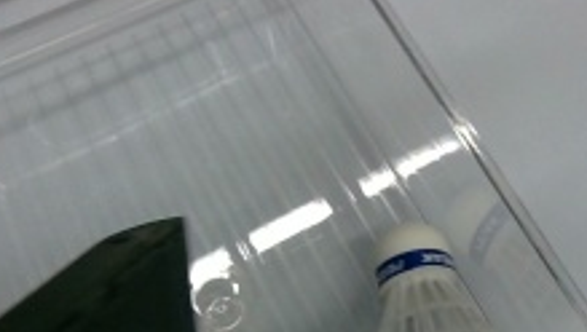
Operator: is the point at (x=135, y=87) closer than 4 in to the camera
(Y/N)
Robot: N
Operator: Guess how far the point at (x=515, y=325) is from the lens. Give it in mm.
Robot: about 185 mm
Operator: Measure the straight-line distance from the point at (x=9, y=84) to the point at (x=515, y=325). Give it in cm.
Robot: about 20.8 cm
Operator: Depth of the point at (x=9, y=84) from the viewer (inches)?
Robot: about 9.7 in
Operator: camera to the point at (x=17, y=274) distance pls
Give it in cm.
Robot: about 21.7 cm
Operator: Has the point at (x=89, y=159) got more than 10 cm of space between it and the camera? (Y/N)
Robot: Y
